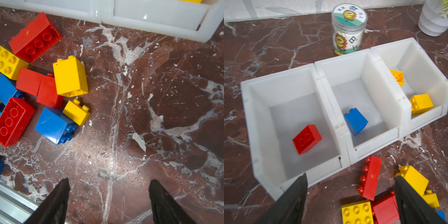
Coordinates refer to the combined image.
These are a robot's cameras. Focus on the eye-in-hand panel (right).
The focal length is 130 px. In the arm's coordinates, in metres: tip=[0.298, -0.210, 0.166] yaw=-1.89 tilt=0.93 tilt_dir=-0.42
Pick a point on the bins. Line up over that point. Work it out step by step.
Bins: pixel (276, 75)
Where the gripper would land: (338, 180)
Error right in the image ≈ -0.113 m
Error up in the image ≈ 0.152 m
Image right, in the arm's axes = (cos(yaw), sin(yaw)) = (cos(-1.89), sin(-1.89)) = (-0.314, -0.949)
Image up, in the arm's axes = (-sin(yaw), cos(yaw)) = (0.949, -0.314)
Move = error right × image right + error up × image up = -0.113 × (-0.314, -0.949) + 0.152 × (0.949, -0.314) = (0.180, 0.060) m
New position = tip + move = (0.298, -0.210) + (0.180, 0.060) = (0.478, -0.150) m
Distance to move = √(0.180² + 0.060²) = 0.190 m
Lined up before the move (within 0.02 m)? 0.190 ≥ 0.02, so no
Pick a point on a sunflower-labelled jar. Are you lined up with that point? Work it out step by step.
Sunflower-labelled jar: pixel (348, 29)
Where the gripper would land: (338, 180)
Error right in the image ≈ 0.011 m
Error up in the image ≈ 0.284 m
Image right, in the arm's axes = (cos(yaw), sin(yaw)) = (cos(-1.89), sin(-1.89)) = (-0.314, -0.949)
Image up, in the arm's axes = (-sin(yaw), cos(yaw)) = (0.949, -0.314)
Move = error right × image right + error up × image up = 0.011 × (-0.314, -0.949) + 0.284 × (0.949, -0.314) = (0.266, -0.100) m
New position = tip + move = (0.298, -0.210) + (0.266, -0.100) = (0.564, -0.310) m
Distance to move = √(0.266² + (-0.100)²) = 0.284 m
Lined up (within 0.02 m)? 0.284 ≥ 0.02, so no
